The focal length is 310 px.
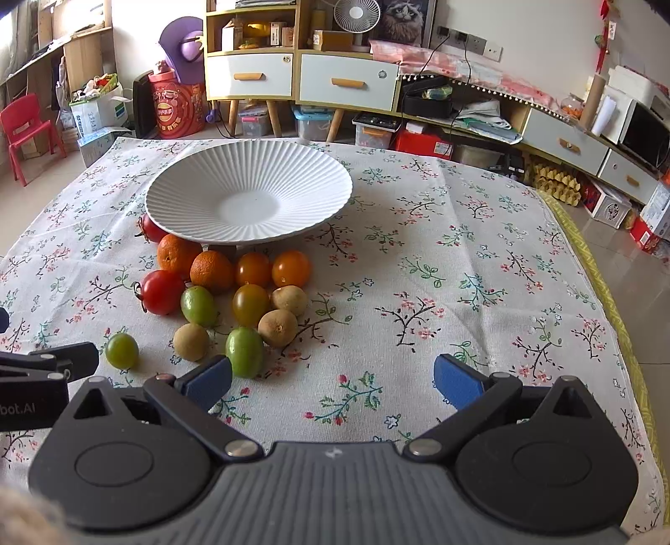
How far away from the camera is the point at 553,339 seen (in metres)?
0.230

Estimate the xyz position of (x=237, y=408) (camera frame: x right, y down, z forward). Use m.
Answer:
(-0.062, 0.080, 0.186)

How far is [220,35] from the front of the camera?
0.901 metres

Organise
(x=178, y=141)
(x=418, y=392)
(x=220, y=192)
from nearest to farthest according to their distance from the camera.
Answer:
(x=418, y=392) < (x=220, y=192) < (x=178, y=141)

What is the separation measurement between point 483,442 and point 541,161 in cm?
148.2

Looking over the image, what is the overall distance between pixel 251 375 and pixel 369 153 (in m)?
0.368

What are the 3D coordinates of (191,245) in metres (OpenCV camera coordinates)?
(-0.118, -0.032, 0.241)

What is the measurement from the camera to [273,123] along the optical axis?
3.829 feet

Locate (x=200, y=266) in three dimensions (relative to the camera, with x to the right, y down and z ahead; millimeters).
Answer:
(-103, -14, 228)

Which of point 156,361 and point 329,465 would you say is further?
point 156,361

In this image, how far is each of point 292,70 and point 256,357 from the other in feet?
3.788

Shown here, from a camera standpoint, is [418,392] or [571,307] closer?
[418,392]

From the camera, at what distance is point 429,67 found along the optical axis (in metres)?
0.889

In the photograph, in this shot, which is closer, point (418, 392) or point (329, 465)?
point (329, 465)

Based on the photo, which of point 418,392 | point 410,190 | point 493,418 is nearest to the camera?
point 493,418

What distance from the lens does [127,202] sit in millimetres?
331

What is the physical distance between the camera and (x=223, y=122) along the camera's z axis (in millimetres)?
1232

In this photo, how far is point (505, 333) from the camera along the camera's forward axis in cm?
23.3

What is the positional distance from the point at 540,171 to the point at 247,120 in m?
1.309

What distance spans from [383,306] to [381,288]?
0.022m

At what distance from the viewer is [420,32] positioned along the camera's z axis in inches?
37.80

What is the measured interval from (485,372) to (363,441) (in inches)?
4.20

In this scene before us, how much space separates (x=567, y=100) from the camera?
93.7 centimetres
